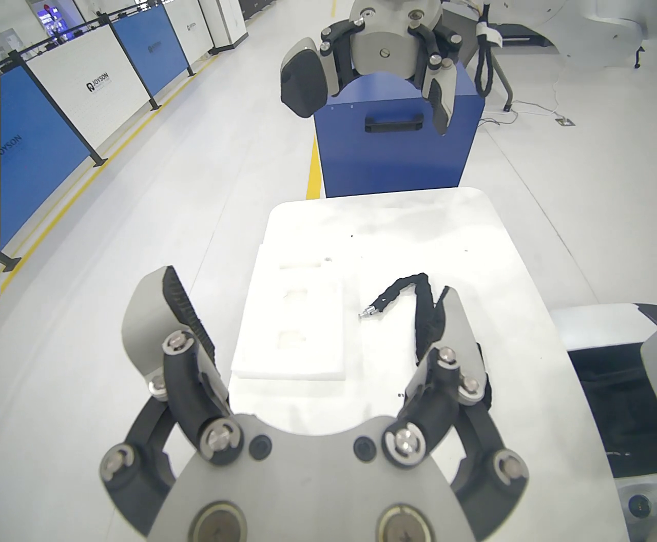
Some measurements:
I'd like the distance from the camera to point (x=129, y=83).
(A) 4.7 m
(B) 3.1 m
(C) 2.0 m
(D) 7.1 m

B

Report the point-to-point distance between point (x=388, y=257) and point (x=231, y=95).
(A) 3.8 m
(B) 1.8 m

A

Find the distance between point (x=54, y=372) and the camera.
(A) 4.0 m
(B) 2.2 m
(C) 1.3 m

C

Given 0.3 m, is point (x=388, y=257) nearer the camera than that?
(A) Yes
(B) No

B

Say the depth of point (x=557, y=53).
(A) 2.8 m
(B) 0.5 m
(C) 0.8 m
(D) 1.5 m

A

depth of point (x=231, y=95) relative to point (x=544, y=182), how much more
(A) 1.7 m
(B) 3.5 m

A

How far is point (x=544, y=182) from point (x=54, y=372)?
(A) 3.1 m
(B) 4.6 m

A

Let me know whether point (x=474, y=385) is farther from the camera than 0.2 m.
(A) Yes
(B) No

B

